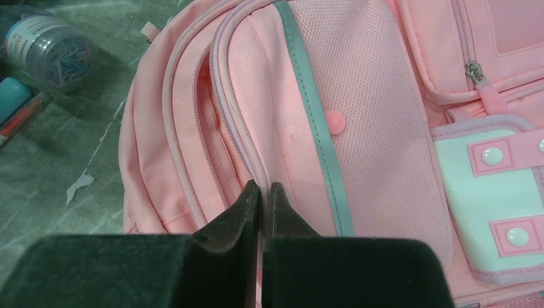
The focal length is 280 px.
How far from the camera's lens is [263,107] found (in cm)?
14.1

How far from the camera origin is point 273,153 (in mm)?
144

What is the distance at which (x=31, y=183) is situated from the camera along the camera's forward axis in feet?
0.86

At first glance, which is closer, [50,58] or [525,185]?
[525,185]

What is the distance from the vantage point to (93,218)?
0.26m

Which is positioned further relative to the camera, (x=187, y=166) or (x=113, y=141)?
(x=113, y=141)

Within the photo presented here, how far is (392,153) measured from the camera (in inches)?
7.18

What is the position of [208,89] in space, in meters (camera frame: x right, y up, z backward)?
(-0.044, 0.040, -0.178)

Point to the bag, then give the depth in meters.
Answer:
(359, 96), 0.171 meters

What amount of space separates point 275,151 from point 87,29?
27.0cm

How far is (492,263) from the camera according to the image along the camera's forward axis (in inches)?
7.73

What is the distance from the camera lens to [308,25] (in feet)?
0.53

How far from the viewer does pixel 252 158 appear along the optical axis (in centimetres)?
13.3

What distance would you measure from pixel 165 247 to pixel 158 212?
6.94 inches

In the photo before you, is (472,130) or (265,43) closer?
(265,43)

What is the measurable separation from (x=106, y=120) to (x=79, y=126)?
2.6cm

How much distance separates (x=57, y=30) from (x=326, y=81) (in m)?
0.23

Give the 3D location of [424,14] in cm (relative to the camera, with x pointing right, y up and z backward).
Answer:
(9.8, 9.2, -18.3)
